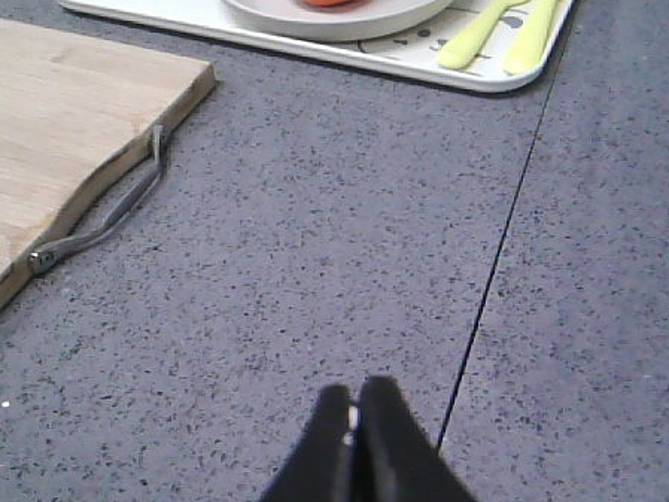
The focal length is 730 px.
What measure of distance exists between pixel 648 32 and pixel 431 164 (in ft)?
0.690

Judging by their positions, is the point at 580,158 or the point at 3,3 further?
the point at 3,3

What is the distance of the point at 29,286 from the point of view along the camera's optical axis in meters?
0.364

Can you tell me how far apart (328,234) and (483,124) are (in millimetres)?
129

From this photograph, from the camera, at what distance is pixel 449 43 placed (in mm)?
481

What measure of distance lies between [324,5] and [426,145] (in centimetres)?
16.0

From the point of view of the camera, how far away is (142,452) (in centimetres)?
29.9

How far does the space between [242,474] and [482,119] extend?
0.848 feet

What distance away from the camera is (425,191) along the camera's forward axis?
0.400 m

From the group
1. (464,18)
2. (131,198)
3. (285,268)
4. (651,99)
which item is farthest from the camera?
(464,18)

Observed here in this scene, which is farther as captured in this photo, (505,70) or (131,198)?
(505,70)

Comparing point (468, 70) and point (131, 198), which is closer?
point (131, 198)

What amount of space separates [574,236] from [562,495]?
0.461ft

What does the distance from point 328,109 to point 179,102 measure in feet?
0.297

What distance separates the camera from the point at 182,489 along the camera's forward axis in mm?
287

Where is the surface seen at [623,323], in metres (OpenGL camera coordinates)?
(0.131, -0.033, -0.331)

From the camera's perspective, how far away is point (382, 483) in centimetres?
8.4

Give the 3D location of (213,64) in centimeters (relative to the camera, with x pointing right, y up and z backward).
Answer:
(-8.2, 12.7, -49.9)

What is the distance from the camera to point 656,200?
0.385 metres

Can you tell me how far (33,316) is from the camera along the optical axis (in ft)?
1.149

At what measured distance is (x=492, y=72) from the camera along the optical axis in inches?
18.43

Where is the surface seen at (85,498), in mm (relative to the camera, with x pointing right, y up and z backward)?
(-95, -95, -288)

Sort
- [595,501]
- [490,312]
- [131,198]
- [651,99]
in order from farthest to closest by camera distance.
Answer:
[651,99], [131,198], [490,312], [595,501]
